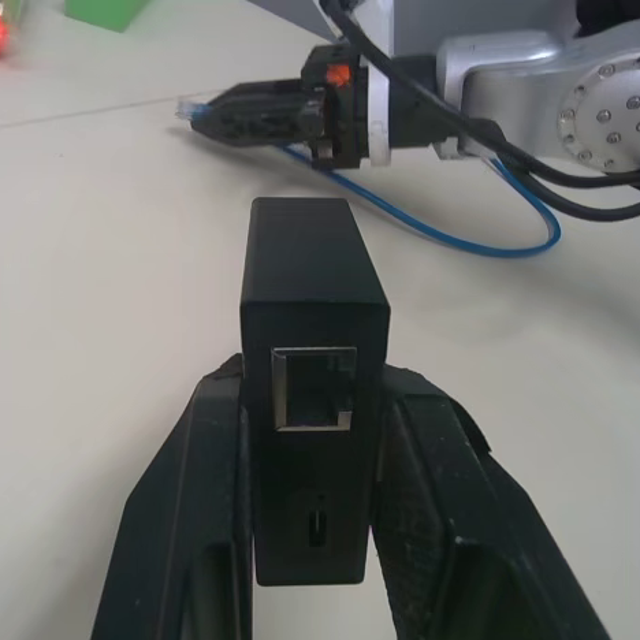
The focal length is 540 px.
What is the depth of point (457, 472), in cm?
6.5
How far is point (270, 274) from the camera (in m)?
0.08
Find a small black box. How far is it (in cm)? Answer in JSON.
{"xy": [313, 307], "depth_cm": 7.3}
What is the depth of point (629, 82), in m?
0.23
